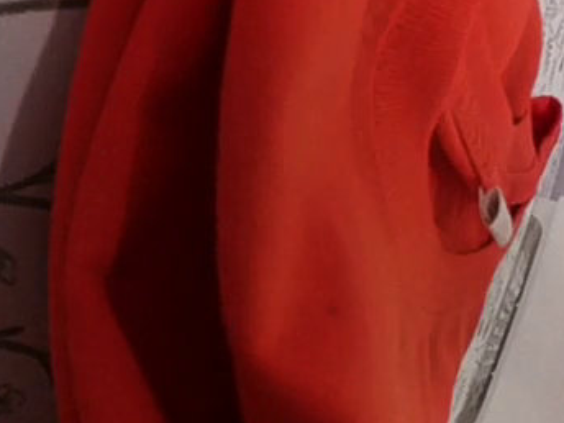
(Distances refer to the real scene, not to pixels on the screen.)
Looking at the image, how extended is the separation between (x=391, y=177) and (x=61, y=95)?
0.179 feet

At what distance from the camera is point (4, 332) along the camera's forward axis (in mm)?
63

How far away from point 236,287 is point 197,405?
0.02 m

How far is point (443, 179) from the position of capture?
119 millimetres

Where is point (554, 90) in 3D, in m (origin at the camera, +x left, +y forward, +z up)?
(-0.237, 0.443, 0.110)

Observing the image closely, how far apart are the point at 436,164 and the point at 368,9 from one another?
54 mm

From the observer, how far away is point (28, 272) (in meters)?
0.07

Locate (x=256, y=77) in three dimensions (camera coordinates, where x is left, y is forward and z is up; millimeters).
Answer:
(3, 53, 13)

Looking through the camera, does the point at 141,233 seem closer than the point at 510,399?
Yes

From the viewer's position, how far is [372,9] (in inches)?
2.76

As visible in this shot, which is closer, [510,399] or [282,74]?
[282,74]

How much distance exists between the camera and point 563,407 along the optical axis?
459 millimetres

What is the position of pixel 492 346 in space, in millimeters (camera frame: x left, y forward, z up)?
(-213, 528, -137)

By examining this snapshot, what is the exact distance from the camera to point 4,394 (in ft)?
0.21

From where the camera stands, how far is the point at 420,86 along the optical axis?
8.7cm

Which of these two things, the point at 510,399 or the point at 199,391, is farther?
the point at 510,399

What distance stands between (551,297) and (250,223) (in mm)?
520

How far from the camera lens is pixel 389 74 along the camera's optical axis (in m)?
0.08

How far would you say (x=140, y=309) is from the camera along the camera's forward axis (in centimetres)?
5.7
